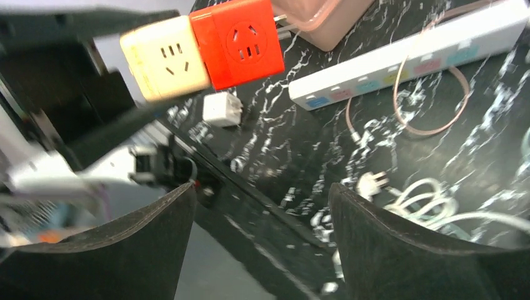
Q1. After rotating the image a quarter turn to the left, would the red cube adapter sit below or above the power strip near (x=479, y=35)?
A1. Below

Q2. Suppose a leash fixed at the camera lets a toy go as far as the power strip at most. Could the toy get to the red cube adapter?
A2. Yes

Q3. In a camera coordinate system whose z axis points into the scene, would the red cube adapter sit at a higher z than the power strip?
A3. No

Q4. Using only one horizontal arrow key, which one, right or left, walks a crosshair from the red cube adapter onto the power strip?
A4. Right

